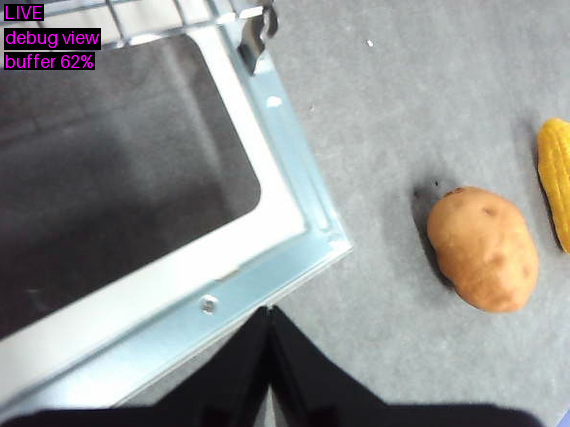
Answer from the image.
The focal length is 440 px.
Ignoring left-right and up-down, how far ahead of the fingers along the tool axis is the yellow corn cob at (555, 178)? Around 28.3 cm forward.
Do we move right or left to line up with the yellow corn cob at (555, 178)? Hmm, right.
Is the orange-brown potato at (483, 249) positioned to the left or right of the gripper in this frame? Right, no doubt.
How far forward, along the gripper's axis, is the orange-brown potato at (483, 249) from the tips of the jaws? About 16.2 cm.
